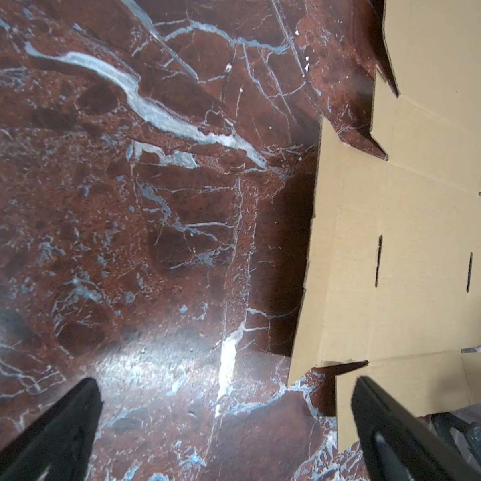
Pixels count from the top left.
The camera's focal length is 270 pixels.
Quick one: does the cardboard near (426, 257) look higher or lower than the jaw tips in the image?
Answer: Higher.
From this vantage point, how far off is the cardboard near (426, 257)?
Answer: 242 mm.
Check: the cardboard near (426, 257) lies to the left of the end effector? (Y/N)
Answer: N.
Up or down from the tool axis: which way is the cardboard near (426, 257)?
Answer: Down.
